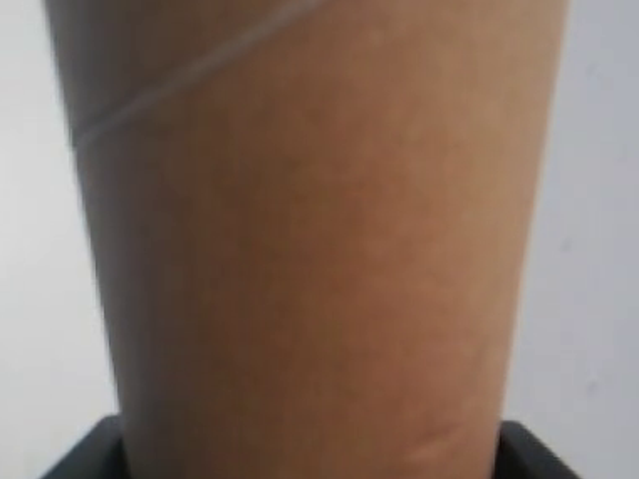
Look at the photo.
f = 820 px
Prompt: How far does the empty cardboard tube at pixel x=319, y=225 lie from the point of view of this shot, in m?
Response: 0.076 m

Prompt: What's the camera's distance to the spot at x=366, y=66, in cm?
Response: 7.0 cm

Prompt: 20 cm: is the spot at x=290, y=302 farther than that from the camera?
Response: no

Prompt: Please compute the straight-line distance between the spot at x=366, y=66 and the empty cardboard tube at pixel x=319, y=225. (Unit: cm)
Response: 1.5 cm

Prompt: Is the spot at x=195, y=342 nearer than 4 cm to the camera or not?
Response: no

